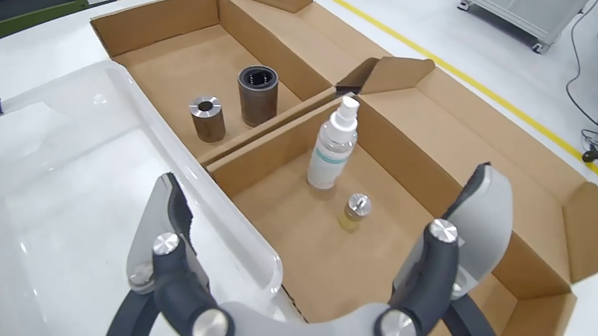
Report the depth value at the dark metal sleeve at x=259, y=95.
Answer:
31.6 cm
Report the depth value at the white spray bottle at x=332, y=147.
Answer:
25.1 cm
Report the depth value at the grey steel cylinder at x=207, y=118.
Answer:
30.4 cm
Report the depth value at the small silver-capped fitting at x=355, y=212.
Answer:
26.9 cm
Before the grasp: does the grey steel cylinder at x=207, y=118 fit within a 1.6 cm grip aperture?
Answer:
no
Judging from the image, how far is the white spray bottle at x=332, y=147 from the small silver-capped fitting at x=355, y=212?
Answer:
7.6 cm
